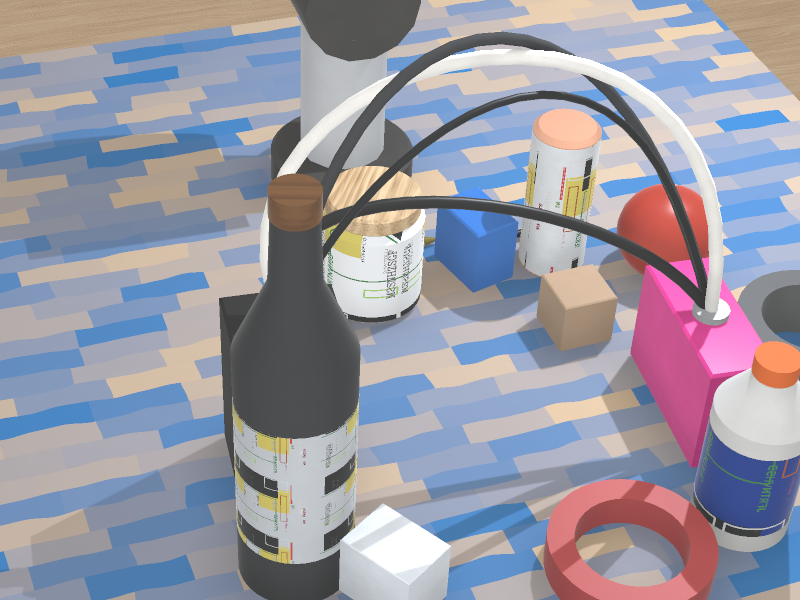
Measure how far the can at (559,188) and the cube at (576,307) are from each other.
Approximately 0.3 feet.
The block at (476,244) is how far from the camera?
Estimated at 4.1 feet.
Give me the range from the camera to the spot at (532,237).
4.2 feet, roughly.
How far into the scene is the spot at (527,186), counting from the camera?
I'd estimate 4.1 feet.
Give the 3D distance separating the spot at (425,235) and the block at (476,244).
Just about 0.3 feet.
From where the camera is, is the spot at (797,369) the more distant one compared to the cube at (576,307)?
no
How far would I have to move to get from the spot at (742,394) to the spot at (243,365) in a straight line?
Just about 1.1 feet.
